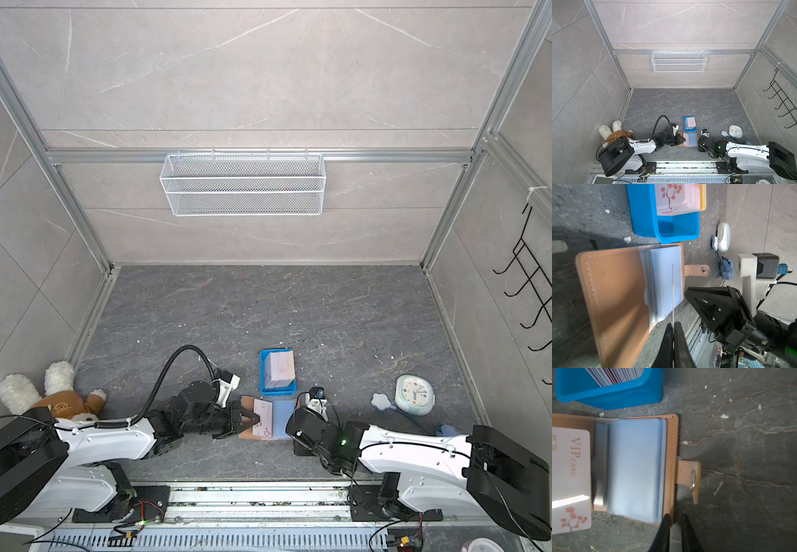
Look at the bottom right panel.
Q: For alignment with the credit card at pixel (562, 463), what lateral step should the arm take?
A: 4.0 inches to the left.
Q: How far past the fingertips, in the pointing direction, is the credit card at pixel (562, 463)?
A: 0.6 inches.
